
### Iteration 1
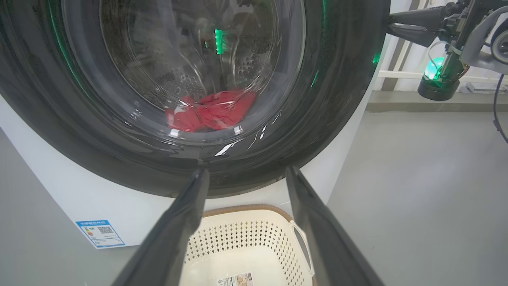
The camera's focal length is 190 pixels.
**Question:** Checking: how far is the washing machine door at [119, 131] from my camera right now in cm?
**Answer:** roughly 29.5 cm

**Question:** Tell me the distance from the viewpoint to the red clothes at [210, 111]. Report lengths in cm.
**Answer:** roughly 37.8 cm

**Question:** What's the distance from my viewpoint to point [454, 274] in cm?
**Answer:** roughly 48.5 cm


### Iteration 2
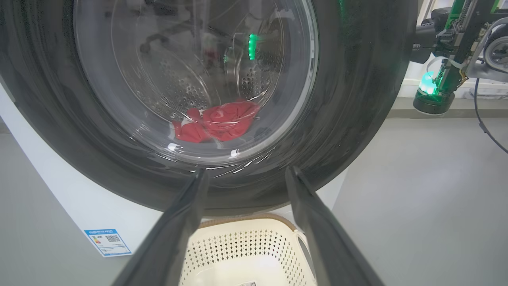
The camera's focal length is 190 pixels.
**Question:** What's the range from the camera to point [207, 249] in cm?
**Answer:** roughly 47.4 cm

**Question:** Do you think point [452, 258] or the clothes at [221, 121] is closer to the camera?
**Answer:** the clothes at [221, 121]

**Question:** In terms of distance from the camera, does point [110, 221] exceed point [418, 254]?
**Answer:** no

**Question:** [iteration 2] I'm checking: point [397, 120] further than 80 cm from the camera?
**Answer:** yes

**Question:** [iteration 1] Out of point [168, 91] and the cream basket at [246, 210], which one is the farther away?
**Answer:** the cream basket at [246, 210]

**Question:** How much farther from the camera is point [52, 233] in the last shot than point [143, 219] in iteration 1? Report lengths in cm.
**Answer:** 12.6 cm

